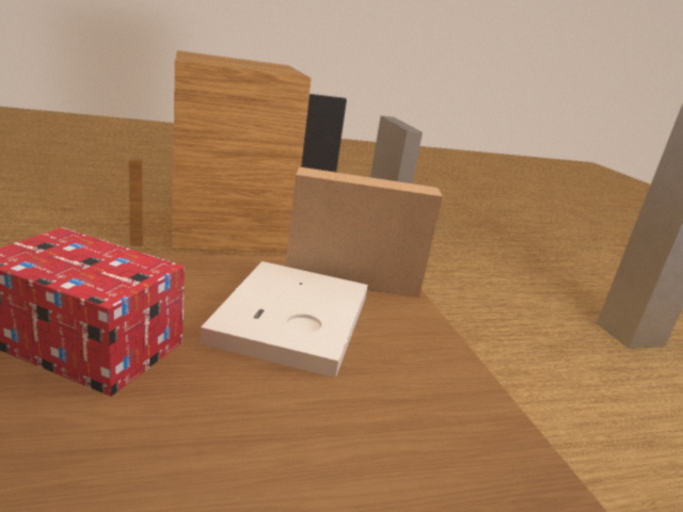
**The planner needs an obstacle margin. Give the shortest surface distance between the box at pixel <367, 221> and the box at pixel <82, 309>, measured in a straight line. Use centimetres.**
20.9

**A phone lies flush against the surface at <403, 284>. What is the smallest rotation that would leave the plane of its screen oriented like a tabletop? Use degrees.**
90

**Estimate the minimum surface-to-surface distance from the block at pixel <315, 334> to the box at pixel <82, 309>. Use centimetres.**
1.8

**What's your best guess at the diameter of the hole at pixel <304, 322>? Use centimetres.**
4.1

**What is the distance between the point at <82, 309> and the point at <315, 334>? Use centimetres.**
23.8

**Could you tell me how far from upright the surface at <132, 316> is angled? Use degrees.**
0

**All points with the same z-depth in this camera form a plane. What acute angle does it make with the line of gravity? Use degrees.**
23

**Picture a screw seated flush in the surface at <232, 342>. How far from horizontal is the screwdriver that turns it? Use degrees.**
0

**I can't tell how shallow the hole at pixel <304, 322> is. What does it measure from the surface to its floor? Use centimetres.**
0.5

